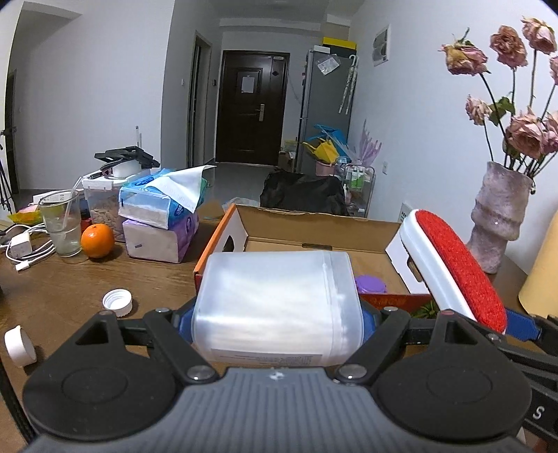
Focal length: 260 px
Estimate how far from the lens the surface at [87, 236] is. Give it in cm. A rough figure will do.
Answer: 35 centimeters
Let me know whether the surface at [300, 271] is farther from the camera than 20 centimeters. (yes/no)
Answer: no
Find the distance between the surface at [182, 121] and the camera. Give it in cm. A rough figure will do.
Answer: 284 centimeters
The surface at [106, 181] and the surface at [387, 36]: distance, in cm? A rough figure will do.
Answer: 217 centimeters
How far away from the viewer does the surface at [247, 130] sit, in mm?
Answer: 4338 millimeters
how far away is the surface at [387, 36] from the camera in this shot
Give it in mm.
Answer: 1484 millimeters
